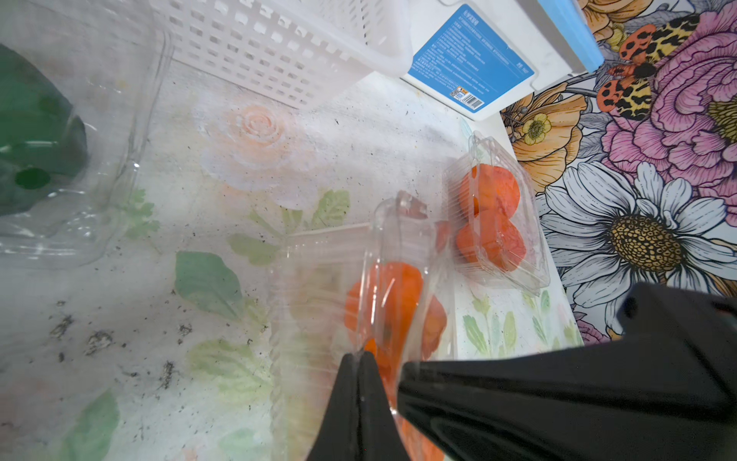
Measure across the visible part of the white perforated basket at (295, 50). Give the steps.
Real span ≈ 17.1 cm
Edge pixels: (174, 54), (412, 54)
Span in the image = 412 − 174 = 238 px
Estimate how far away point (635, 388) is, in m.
0.070
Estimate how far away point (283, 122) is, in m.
0.231
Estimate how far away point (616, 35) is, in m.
0.493
